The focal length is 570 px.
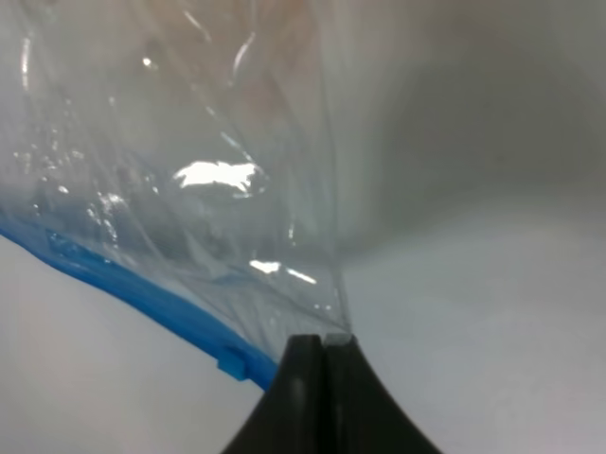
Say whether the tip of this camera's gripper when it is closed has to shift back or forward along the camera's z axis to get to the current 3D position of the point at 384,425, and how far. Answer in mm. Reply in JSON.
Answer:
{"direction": "back", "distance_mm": 37}

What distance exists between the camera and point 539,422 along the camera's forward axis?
14.6 centimetres

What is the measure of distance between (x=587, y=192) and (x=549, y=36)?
0.036 metres

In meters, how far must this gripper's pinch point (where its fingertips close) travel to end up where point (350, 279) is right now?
0.057

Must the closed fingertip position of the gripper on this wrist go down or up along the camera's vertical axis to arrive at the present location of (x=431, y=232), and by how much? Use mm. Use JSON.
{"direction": "up", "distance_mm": 30}

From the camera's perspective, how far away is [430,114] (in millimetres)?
146

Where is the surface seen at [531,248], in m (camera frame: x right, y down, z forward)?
(0.056, 0.004, 0.139)

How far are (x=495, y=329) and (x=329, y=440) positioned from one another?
2.66 inches

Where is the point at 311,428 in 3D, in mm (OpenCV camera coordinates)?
(1, 29, 83)

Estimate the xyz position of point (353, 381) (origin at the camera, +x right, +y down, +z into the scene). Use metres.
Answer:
(0.009, 0.025, 0.095)

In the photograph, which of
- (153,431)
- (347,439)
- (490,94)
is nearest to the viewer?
(347,439)

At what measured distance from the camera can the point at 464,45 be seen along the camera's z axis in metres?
0.138

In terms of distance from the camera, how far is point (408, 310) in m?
0.162

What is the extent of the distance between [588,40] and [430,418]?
0.105 metres

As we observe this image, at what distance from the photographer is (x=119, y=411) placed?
0.837 ft

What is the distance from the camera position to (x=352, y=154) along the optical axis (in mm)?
162

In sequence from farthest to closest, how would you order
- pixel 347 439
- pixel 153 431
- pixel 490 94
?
pixel 153 431 → pixel 490 94 → pixel 347 439

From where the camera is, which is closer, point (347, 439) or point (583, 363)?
point (347, 439)

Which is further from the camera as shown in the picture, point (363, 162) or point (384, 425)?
point (363, 162)

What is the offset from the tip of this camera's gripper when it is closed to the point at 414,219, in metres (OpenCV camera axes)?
(0.026, -0.034, 0.034)

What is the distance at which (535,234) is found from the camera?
0.138m

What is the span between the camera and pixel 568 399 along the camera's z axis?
14.1cm

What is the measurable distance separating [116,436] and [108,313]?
6.0cm

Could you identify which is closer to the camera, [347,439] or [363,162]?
[347,439]

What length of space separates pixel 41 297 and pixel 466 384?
0.659 feet

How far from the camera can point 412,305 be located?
0.526 ft

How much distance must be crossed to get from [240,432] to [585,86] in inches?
4.04
